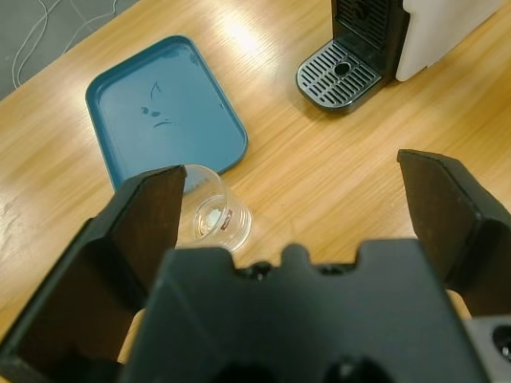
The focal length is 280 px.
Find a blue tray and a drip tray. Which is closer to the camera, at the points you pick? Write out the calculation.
Blue tray: pixel (162, 113), depth ~ 37.8 cm
Drip tray: pixel (334, 77), depth ~ 32.7 cm
Compare the depths: 32.7 < 37.8
Closer: drip tray
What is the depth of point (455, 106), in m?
0.318
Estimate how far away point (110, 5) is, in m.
1.699
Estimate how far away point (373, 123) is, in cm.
32.7
